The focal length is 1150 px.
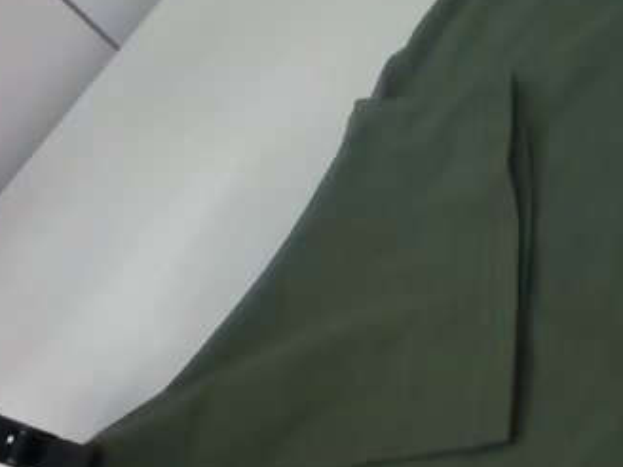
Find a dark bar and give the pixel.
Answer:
[57, 458]

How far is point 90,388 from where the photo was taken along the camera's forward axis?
0.622 metres

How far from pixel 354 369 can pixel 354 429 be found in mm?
29

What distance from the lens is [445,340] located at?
17.78 inches

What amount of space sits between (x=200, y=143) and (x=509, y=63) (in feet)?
0.749

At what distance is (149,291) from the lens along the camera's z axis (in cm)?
63.8

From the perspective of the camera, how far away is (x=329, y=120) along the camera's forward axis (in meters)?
0.619

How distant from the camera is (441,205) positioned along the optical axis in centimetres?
49.9

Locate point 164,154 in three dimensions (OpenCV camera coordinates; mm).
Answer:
(-88, -47, 719)

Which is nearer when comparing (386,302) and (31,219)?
(386,302)

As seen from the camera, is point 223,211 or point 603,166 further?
point 223,211

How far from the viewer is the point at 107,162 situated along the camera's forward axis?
0.763 meters

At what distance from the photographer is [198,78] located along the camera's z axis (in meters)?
0.748

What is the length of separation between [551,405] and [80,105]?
529 millimetres

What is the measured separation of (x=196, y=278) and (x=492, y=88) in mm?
192

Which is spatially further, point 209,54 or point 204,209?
point 209,54

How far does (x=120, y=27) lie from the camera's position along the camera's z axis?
2.886ft

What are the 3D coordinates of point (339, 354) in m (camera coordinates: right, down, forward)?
(0.011, 0.051, 0.487)
